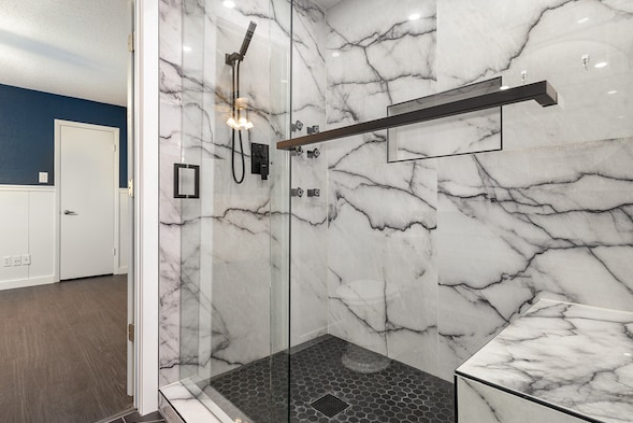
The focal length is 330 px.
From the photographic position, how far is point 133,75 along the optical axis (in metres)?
1.54

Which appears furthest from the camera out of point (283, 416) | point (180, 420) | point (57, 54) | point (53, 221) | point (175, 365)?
point (53, 221)

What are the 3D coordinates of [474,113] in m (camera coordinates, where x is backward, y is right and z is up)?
(-1.28, 0.61, 0.38)

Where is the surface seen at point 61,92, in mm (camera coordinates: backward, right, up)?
(-4007, -3195, 1495)

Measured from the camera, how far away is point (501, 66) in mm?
1350

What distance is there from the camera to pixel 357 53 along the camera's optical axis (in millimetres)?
1547

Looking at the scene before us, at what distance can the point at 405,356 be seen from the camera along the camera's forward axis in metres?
1.35

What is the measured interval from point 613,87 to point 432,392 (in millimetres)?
1262

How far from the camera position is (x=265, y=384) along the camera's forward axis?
1.29m

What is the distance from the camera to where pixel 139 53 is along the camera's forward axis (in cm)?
150

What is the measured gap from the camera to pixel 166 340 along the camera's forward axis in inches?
61.9

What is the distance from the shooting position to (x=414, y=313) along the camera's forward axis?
136 cm

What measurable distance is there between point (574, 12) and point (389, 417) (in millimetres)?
1645

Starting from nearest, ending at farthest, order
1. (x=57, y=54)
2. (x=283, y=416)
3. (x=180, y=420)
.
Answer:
(x=283, y=416) < (x=180, y=420) < (x=57, y=54)

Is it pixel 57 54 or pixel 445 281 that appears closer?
pixel 445 281

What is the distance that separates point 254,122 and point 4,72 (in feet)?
12.6

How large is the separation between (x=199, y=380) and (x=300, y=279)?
0.79 m

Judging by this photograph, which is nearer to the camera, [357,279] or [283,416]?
[283,416]

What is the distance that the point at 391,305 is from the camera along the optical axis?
4.52 feet

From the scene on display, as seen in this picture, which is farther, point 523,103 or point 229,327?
point 229,327

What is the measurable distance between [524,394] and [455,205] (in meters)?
0.94

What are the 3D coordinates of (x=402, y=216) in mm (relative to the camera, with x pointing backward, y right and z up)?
(-1382, 359, -23)

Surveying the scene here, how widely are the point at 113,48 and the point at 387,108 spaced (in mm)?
2923
